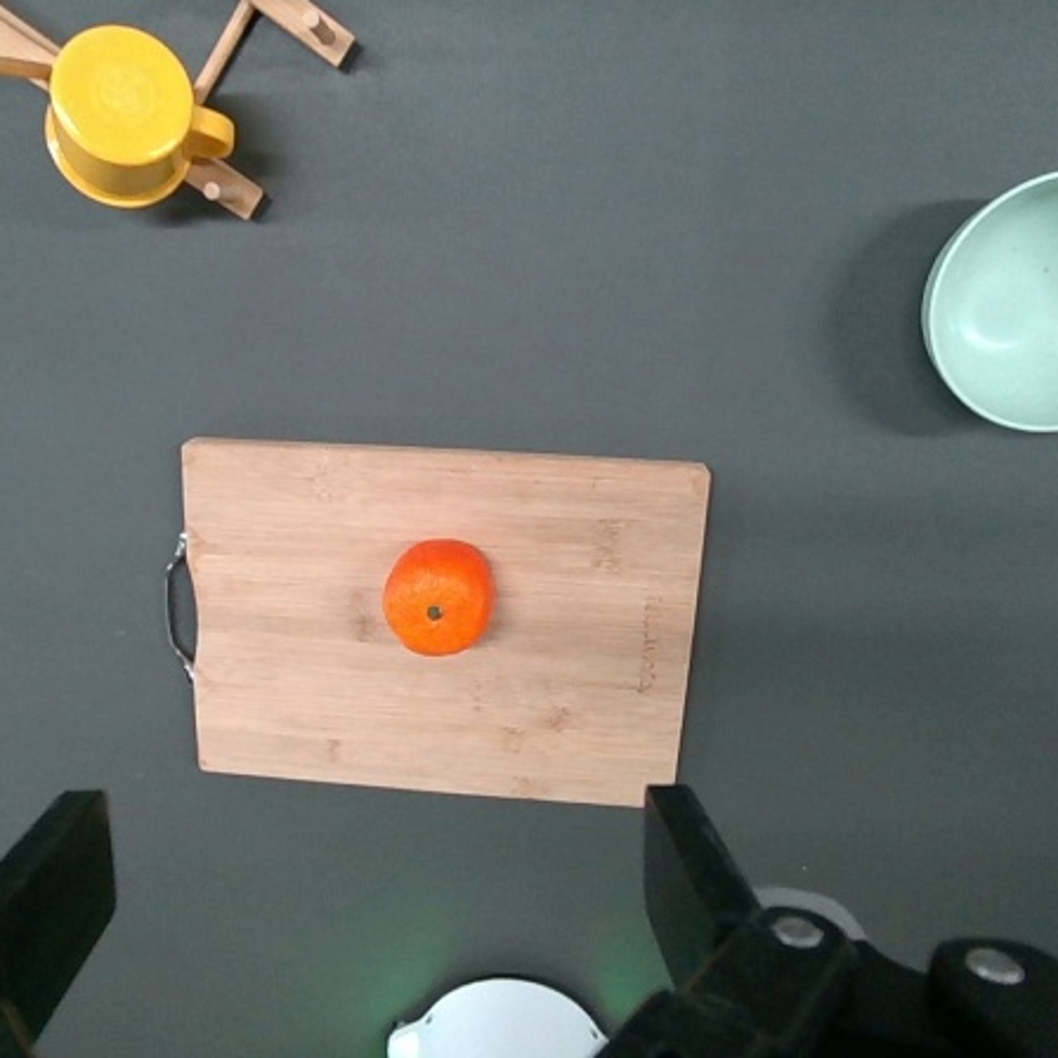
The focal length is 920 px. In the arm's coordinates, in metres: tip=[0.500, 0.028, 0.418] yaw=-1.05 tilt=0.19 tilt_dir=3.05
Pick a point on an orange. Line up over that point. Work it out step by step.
Orange: at (440, 586)
Spot straight below the gripper: (498, 435)
Error right in the image ~ -0.030 m
Error up in the image ~ -0.077 m
Image right, in the arm's axes = (cos(yaw), sin(yaw)) = (cos(-1.05), sin(-1.05)) = (0.498, -0.867)
Image up, in the arm's axes = (-sin(yaw), cos(yaw)) = (0.867, 0.498)
Move = error right * image right + error up * image up = -0.030 * (0.498, -0.867) + (-0.077) * (0.867, 0.498) = (-0.082, -0.012) m
New position = tip + move = (0.500, 0.028) + (-0.082, -0.012) = (0.418, 0.016) m
Distance to move = sqrt((-0.082)**2 + (-0.012)**2) = 0.083 m
Lined up to begin with (within 0.02 m)? 0.083 >= 0.02, so no
